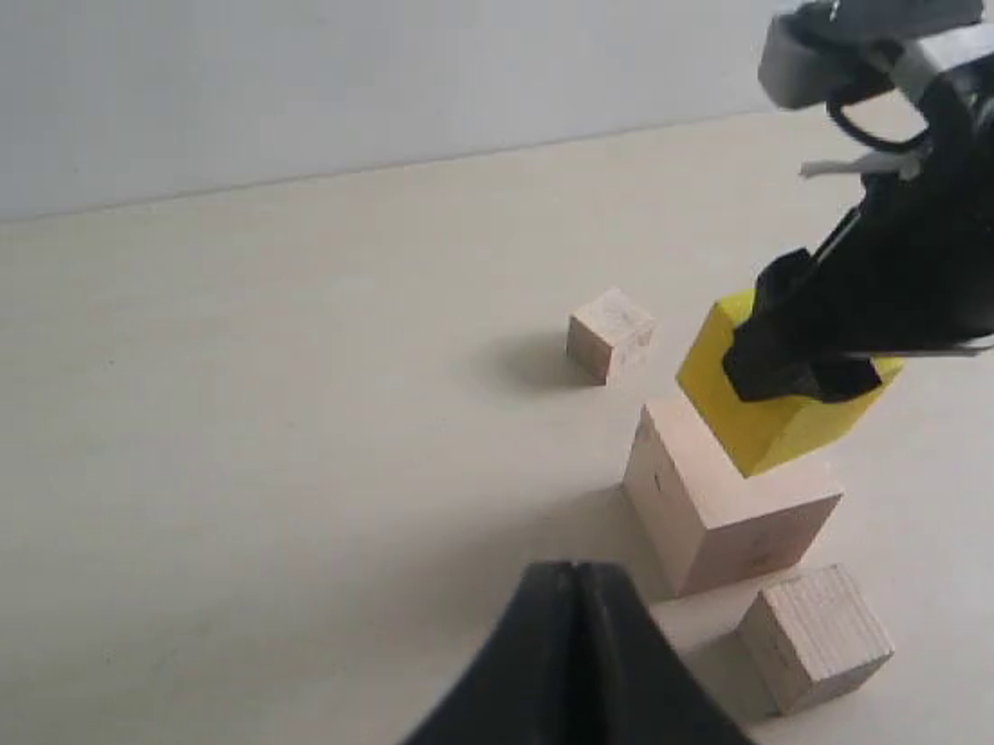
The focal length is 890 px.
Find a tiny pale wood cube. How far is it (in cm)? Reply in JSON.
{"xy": [816, 641], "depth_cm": 41.8}
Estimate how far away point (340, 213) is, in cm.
66.0
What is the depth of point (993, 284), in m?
0.268
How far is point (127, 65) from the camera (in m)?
0.565
